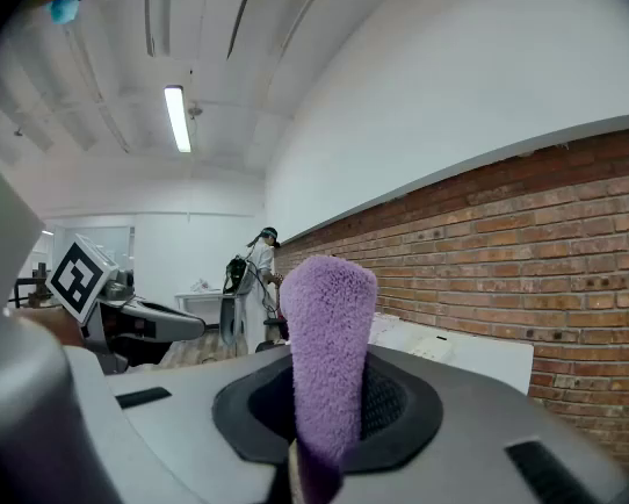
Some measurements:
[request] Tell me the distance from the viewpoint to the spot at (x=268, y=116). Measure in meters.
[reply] 2.126 meters
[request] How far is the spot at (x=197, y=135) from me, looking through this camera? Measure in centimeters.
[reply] 226.6 centimeters
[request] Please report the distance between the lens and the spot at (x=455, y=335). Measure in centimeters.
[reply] 56.9 centimeters
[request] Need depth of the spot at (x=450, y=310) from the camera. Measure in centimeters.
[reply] 62.3 centimeters
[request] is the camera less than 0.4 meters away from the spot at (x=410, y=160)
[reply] no
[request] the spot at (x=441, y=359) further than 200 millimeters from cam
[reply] yes
